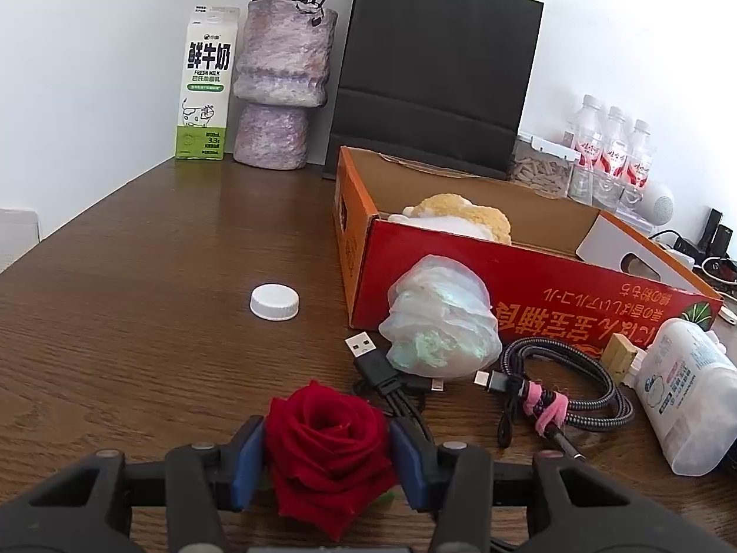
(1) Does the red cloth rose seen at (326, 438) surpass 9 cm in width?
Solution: Nope
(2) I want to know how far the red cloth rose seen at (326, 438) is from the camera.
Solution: 12.7 cm
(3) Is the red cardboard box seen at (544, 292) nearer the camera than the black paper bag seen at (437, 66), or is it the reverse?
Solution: The red cardboard box
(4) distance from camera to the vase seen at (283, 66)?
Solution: 49.8 cm
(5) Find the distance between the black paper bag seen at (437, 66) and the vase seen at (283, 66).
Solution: 20.4 cm
